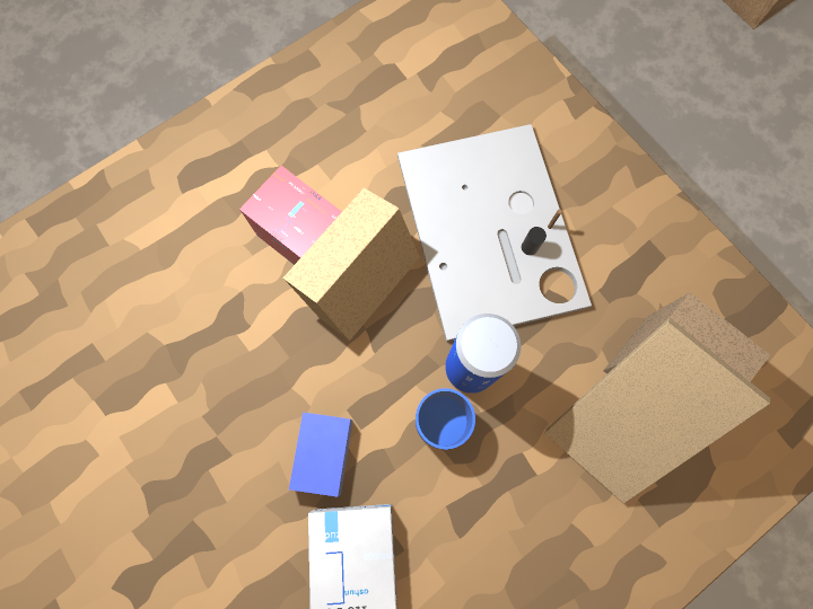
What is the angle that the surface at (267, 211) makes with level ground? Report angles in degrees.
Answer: 0
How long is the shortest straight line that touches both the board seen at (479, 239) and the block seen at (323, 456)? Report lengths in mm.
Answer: 125
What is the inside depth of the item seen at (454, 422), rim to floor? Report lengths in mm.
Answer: 47
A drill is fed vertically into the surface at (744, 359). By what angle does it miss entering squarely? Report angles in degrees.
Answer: 0
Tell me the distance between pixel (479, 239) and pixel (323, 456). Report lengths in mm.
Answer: 275
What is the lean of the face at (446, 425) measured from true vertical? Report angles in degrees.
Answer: 90
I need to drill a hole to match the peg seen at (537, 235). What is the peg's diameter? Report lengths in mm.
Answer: 19
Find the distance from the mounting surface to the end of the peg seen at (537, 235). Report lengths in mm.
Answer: 36
